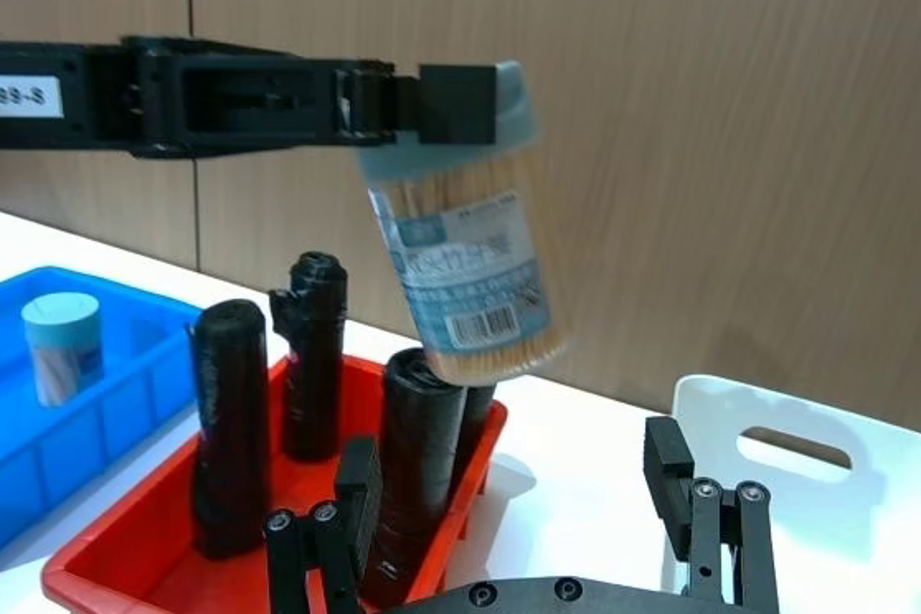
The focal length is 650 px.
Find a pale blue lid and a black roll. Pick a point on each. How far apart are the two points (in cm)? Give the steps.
Pale blue lid: at (58, 319), depth: about 47.2 cm
Black roll: at (230, 476), depth: about 38.0 cm
Offset across the image: about 18.3 cm
Depth offset = 47.2 - 38.0 = 9.2 cm
Straight-line distance = sqrt(offset across the image^2 + depth offset^2) = sqrt(18.3^2 + 9.2^2) = 20.5 cm
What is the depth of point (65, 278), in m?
0.558
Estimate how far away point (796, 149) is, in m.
0.519
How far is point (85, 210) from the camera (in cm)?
76.9
